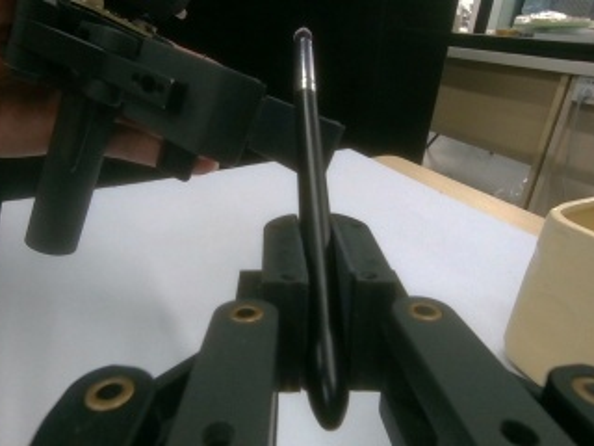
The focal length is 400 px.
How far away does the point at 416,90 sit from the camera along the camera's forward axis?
1.306 meters

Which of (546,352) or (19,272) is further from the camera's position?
(19,272)

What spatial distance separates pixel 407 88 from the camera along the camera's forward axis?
4.308 ft

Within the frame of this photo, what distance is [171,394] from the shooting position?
0.062 m

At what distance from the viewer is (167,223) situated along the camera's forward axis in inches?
16.83

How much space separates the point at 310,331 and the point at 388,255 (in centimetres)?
32.0

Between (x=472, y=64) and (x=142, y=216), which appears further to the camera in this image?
(x=472, y=64)

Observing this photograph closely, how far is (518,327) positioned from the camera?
0.850 feet

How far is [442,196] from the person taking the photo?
0.517 meters

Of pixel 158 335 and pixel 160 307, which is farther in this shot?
pixel 160 307

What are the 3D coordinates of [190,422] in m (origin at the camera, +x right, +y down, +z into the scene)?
(-0.012, 0.023, 0.046)

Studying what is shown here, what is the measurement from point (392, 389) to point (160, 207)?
42.6cm

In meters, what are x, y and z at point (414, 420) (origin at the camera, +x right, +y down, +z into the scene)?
(0.018, 0.031, 0.064)

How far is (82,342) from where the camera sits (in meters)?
0.273

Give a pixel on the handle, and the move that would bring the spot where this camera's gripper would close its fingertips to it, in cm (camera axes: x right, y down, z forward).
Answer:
(312, 242), offset (0.1, -0.2, -1.7)

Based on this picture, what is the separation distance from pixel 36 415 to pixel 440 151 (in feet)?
8.776

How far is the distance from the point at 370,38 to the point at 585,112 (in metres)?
0.754

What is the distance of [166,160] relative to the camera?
0.212 metres
